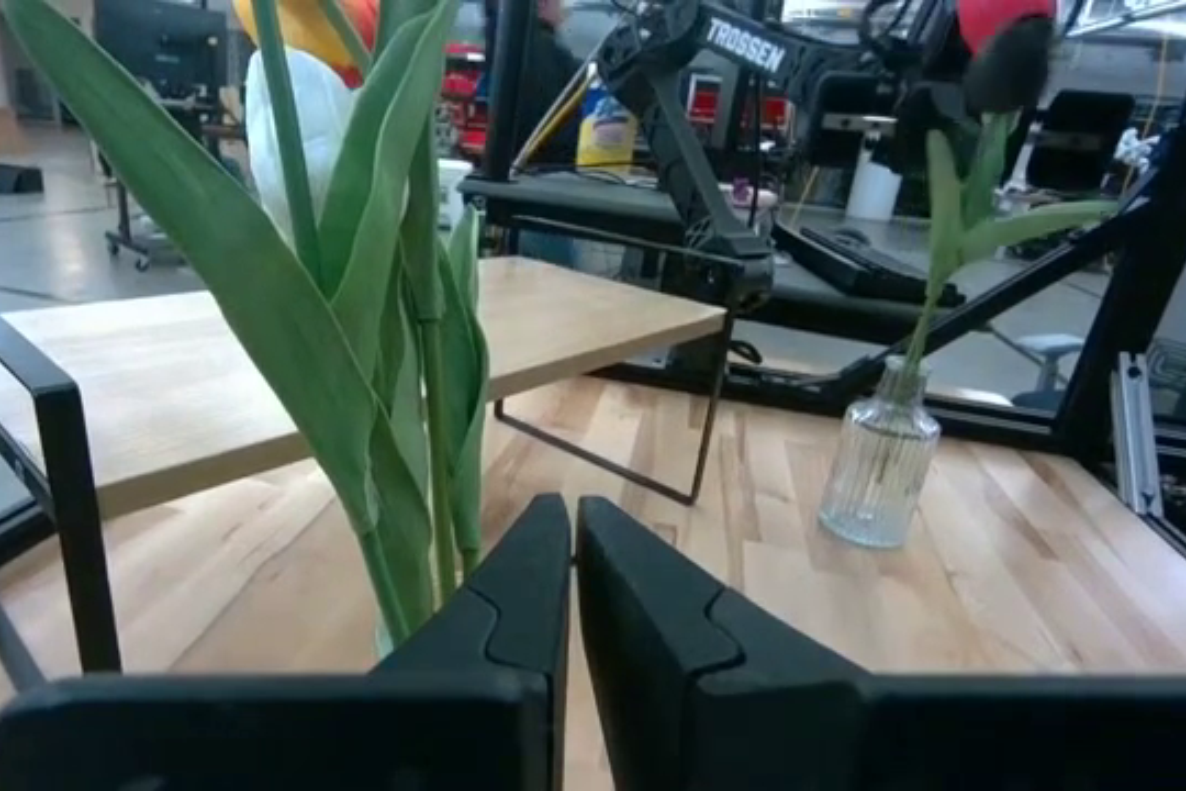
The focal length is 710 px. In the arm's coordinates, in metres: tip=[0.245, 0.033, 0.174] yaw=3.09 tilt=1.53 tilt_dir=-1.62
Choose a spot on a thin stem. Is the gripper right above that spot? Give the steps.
Thin stem: pixel (310, 251)
Going straight down, the gripper lands: below the picture
Gap right in the picture ≈ -0.050 m
Gap up in the picture ≈ 0.035 m
Picture right, in the arm's axes = (cos(yaw), sin(yaw)) = (cos(3.09), sin(3.09)) = (-0.999, 0.052)
Picture up, in the arm's axes = (-sin(yaw), cos(yaw)) = (-0.052, -0.999)
Move = gap right × picture right + gap up × picture up = -0.050 × (-0.999, 0.052) + 0.035 × (-0.052, -0.999) = (0.048, -0.038) m
Target = tip + move = (0.245, 0.033) + (0.048, -0.038) = (0.293, -0.005) m
Length of the move = √(0.048² + (-0.038)²) = 0.061 m
Lined up (within 0.02 m)? 0.061 ≥ 0.02, so no
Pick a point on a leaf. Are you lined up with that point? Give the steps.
Leaf: pixel (1002, 231)
Going straight down, the gripper lands: below the picture
Gap right in the picture ≈ 0.284 m
Gap up in the picture ≈ 0.338 m
Picture right, in the arm's axes = (cos(yaw), sin(yaw)) = (cos(3.09), sin(3.09)) = (-0.999, 0.052)
Picture up, in the arm's axes = (-sin(yaw), cos(yaw)) = (-0.052, -0.999)
Move = gap right × picture right + gap up × picture up = 0.284 × (-0.999, 0.052) + 0.338 × (-0.052, -0.999) = (-0.301, -0.323) m
Target = tip + move = (0.245, 0.033) + (-0.301, -0.323) = (-0.056, -0.290) m
Length of the move = √((-0.301)² + (-0.323)²) = 0.442 m
Lined up (within 0.02 m)? 0.442 ≥ 0.02, so no
